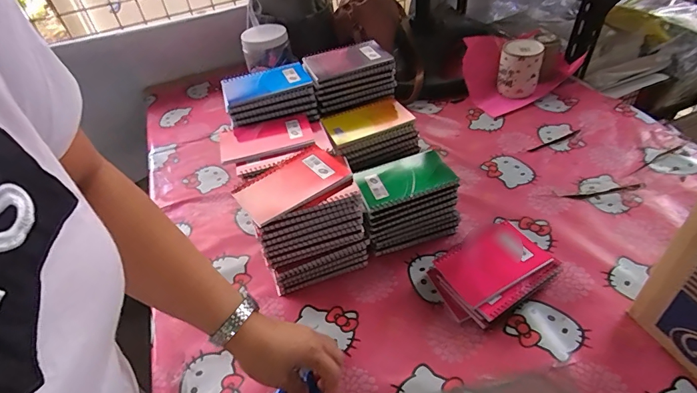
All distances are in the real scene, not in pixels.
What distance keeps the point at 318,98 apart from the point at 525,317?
430 mm

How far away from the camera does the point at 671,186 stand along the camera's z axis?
633mm

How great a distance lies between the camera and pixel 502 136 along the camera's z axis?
0.770m

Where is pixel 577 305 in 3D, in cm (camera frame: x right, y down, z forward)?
(28.9, 13.7, 51.5)

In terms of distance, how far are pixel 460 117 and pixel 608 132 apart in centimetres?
26.6

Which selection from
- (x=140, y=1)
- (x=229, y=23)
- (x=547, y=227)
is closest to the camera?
(x=547, y=227)

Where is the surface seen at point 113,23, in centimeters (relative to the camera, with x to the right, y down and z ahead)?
(-54.1, -39.8, 93.8)

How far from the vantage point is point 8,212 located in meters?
0.186

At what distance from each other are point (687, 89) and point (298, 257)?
118.0cm

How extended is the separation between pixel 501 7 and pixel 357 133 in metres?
0.989

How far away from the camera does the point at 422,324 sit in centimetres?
51.8

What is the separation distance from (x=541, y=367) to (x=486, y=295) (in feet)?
0.315

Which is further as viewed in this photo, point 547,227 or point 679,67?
point 679,67

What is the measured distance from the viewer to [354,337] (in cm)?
51.0

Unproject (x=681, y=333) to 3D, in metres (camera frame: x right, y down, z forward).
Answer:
(0.349, 0.143, 0.427)

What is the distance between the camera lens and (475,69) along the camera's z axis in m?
0.860

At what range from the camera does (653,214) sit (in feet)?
1.971

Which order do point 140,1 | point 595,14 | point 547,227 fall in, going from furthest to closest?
point 140,1
point 595,14
point 547,227

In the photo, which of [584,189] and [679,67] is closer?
[584,189]

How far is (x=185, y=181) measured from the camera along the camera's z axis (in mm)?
760

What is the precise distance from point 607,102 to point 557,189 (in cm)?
27.6

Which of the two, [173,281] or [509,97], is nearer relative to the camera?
[173,281]

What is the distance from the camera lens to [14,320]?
0.177 m
